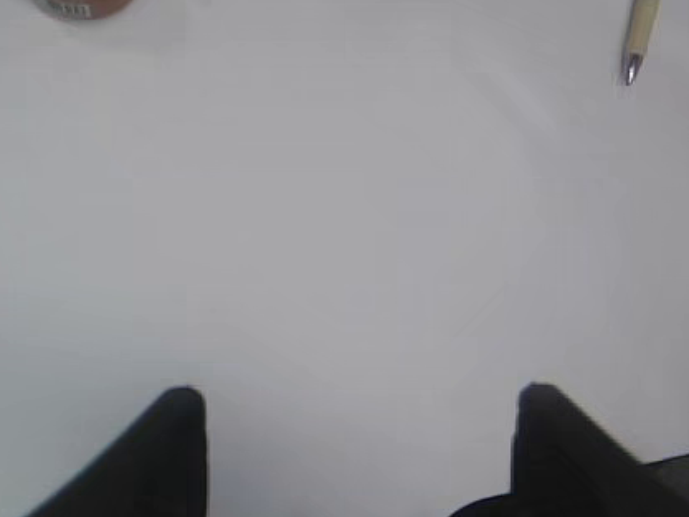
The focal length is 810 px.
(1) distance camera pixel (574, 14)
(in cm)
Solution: 44.1 cm.
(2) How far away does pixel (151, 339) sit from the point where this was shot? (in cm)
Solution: 36.5 cm.
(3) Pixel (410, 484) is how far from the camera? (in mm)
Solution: 385 mm.
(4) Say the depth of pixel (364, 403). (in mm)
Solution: 385 mm.
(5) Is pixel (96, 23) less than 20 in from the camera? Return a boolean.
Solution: True
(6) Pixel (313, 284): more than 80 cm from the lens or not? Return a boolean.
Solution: False
